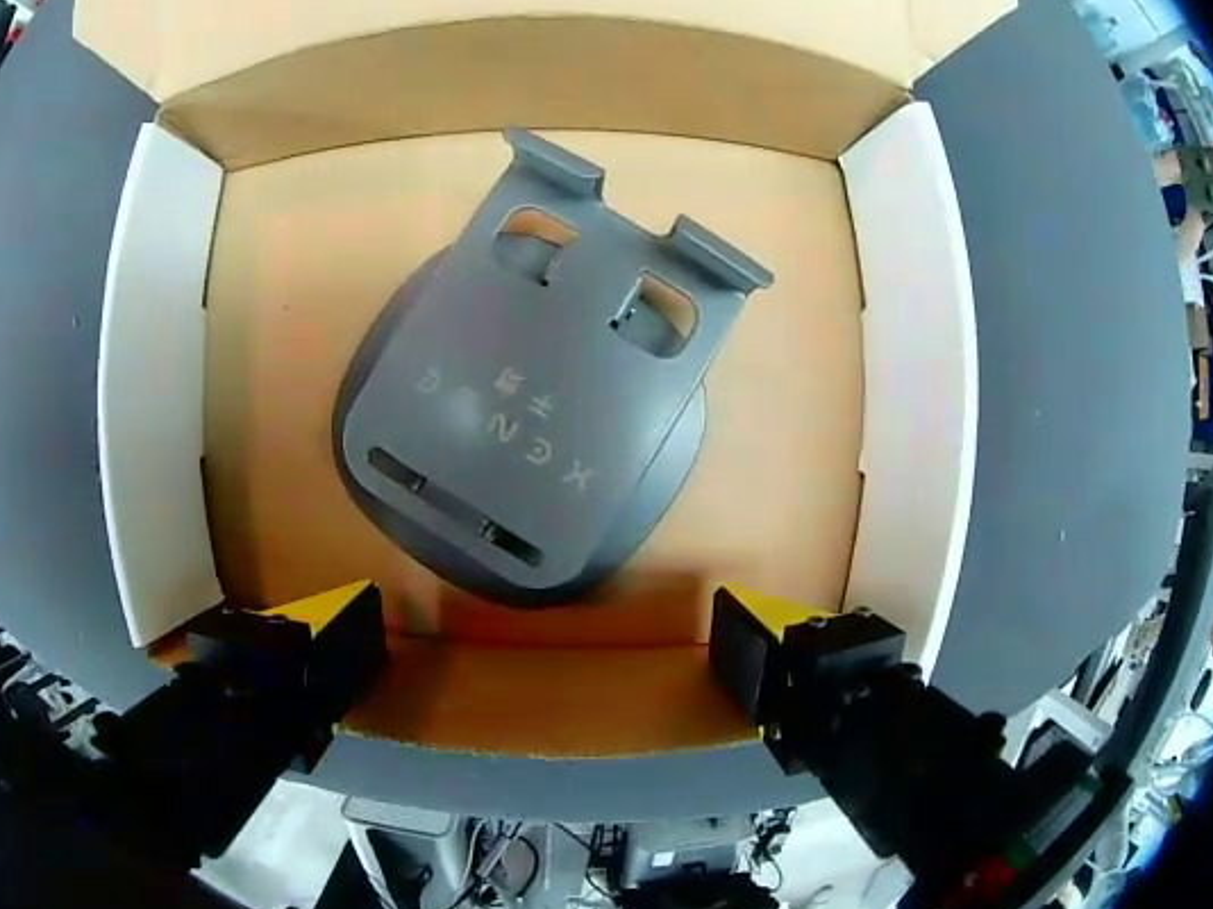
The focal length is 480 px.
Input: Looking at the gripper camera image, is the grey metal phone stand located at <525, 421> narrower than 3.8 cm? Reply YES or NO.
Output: NO
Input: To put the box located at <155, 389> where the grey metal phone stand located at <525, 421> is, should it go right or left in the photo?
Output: right
